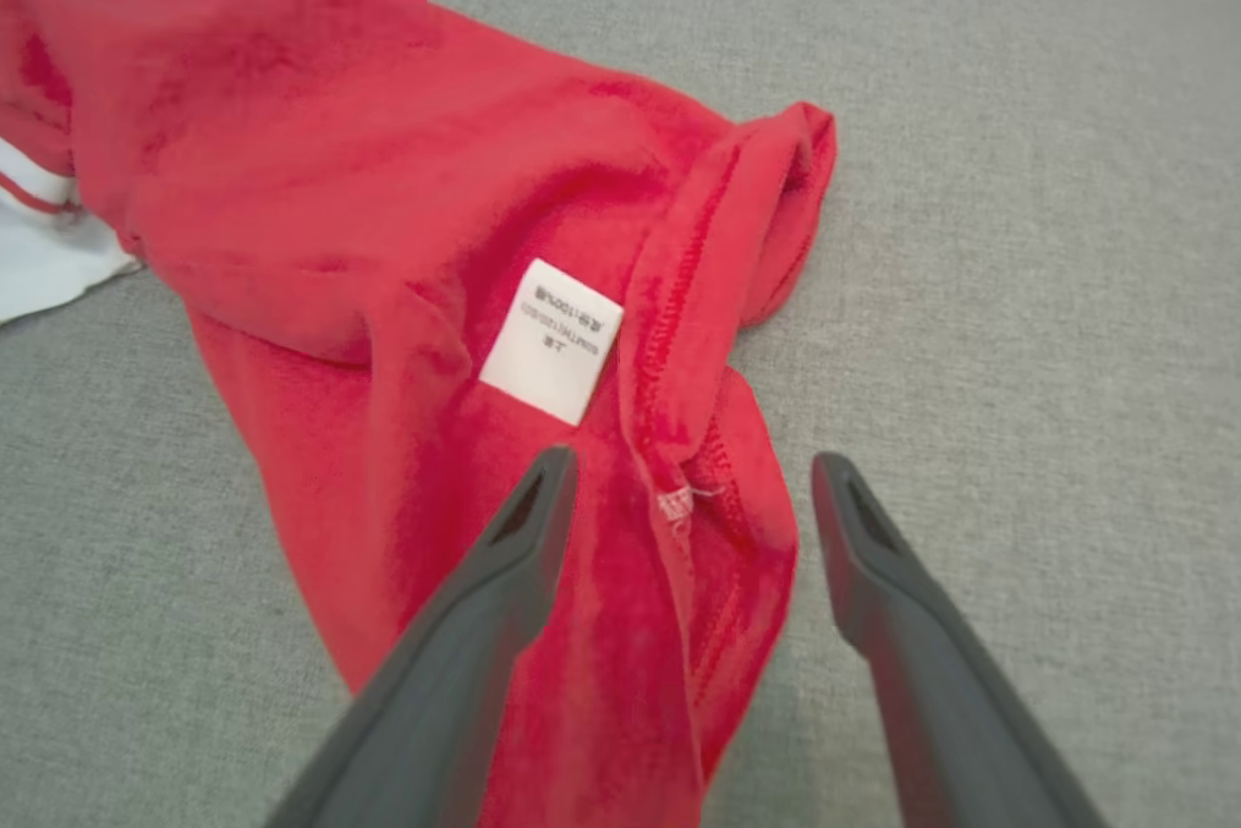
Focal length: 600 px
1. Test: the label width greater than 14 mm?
Yes.
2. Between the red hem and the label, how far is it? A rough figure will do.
39 mm.
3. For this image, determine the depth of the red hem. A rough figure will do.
135 mm.
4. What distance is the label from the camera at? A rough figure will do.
139 mm.
